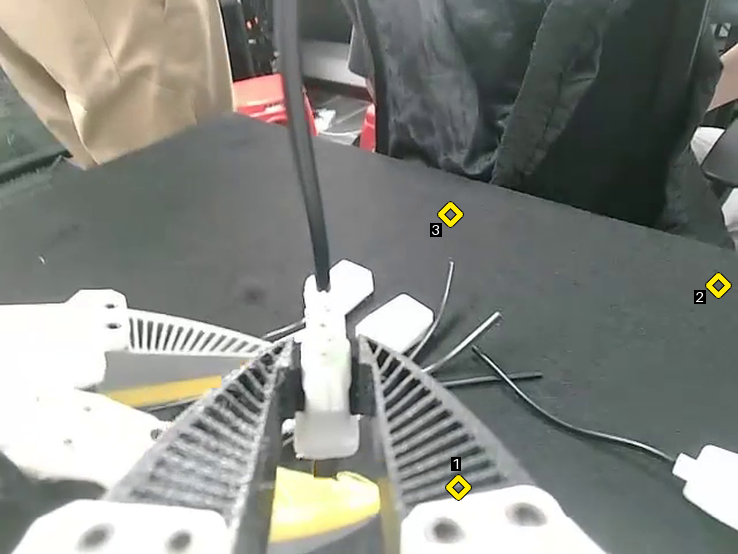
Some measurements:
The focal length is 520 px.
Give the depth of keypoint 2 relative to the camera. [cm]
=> 37.1
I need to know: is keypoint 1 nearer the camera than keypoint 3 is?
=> Yep.
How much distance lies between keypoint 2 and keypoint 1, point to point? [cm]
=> 37.4
